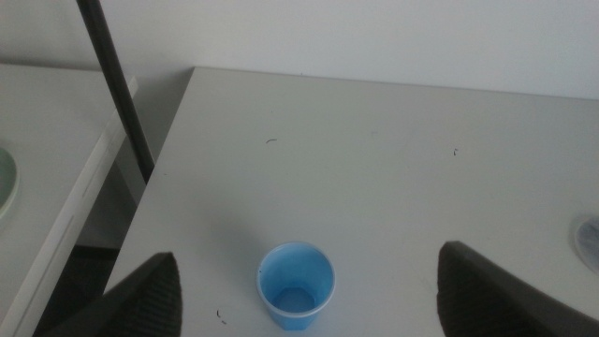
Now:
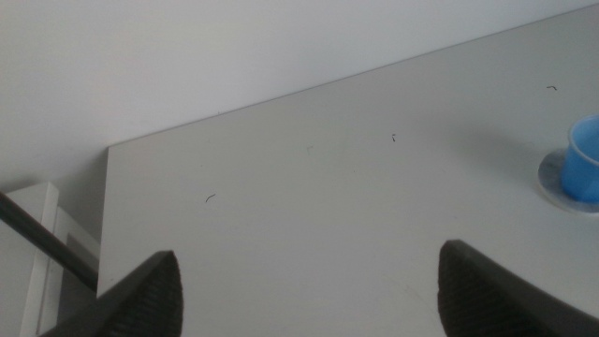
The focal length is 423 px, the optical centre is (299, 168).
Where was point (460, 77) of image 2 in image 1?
[535, 122]
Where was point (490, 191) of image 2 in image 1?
[528, 229]
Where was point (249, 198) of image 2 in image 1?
[306, 154]
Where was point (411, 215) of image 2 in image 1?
[448, 222]
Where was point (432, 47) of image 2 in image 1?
[518, 86]
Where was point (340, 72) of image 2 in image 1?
[425, 77]
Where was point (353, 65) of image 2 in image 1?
[439, 75]
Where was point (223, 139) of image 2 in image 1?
[298, 96]
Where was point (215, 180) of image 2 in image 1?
[281, 128]
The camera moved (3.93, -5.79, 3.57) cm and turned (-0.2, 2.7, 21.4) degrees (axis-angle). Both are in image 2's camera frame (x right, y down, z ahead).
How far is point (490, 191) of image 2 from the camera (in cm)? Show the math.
Same point in image 1: (528, 229)
Lens distortion: small
Corrected for the turn = (528, 229) rotated by (0.2, -2.7, -21.4) degrees = (509, 144)
Disparity in y = 144 - 191 = -47 px
Pixels from centre = 144 - 168 = -24 px
Depth = (focal length × move down - pixels from centre × move ahead) / disparity = (423 × (-5.79) - (-24) × 3.57) / (-47) = (-2449.17 - (-85.68)) / (-47) = -2363.49 / (-47) = 50.3 cm
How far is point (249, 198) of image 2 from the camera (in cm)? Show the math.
Same point in image 1: (306, 154)
Lens distortion: small
Corrected for the turn = (306, 154) rotated by (0.2, -2.7, -21.4) degrees = (281, 155)
Disparity in y = 155 - 198 = -43 px
Pixels from centre = 155 - 168 = -13 px
Depth = (focal length × move down - pixels from centre × move ahead) / disparity = (423 × (-5.79) - (-13) × 3.57) / (-43) = (-2449.17 - (-46.41)) / (-43) = -2402.76 / (-43) = 55.9 cm
